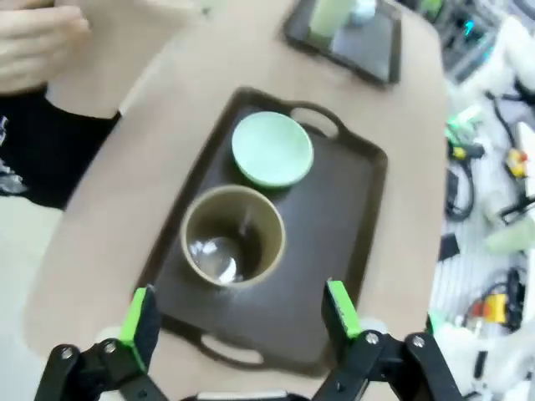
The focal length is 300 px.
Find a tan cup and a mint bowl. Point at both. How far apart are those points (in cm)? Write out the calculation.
Tan cup: at (235, 242), depth ≈ 40.9 cm
Mint bowl: at (272, 149), depth ≈ 42.3 cm
Gap in the image plane ≈ 14.0 cm
Depth gap = 42.3 − 40.9 = 1.4 cm
Distance = √(gap in the image plane² + depth gap²) = √(14.0² + 1.4²) = 14.1 cm
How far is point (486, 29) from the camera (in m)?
1.802
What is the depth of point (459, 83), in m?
2.126
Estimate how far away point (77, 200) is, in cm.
38.4
